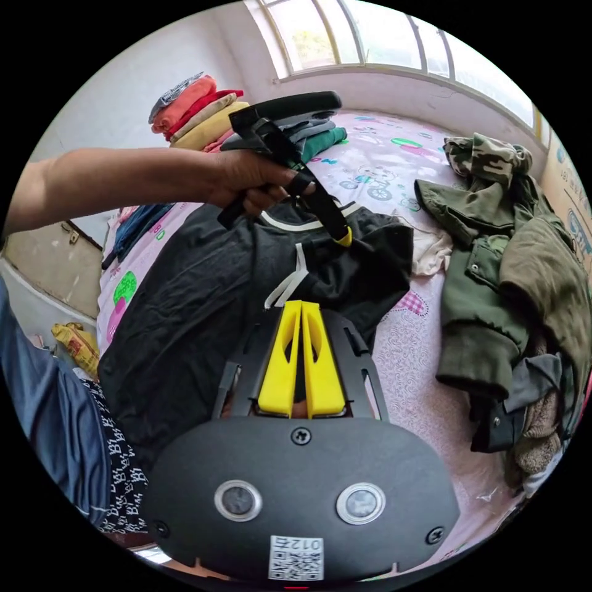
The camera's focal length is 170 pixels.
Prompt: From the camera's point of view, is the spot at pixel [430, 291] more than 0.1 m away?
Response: yes

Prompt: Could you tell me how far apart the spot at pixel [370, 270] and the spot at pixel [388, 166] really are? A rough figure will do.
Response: The distance of the spot at pixel [370, 270] from the spot at pixel [388, 166] is about 0.47 m.

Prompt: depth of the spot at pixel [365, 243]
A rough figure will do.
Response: From the viewpoint of this photo, the spot at pixel [365, 243] is 0.25 m away.

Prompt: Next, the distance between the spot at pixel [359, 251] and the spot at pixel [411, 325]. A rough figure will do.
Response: distance from the spot at pixel [359, 251] to the spot at pixel [411, 325] is roughly 0.14 m

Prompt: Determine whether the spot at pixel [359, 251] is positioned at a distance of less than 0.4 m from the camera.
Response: yes

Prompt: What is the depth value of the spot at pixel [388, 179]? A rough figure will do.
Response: The spot at pixel [388, 179] lies at roughly 0.39 m from the camera.

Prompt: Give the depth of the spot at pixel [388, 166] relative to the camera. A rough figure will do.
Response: The depth at the spot at pixel [388, 166] is 0.42 m.

